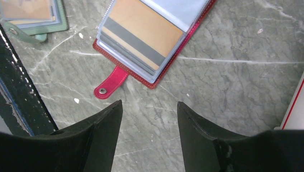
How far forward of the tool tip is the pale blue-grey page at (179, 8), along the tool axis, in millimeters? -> approximately 90 mm
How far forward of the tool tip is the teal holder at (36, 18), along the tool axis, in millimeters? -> approximately 132 mm
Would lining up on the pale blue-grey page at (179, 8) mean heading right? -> yes
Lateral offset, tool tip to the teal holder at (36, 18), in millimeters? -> left 164 mm
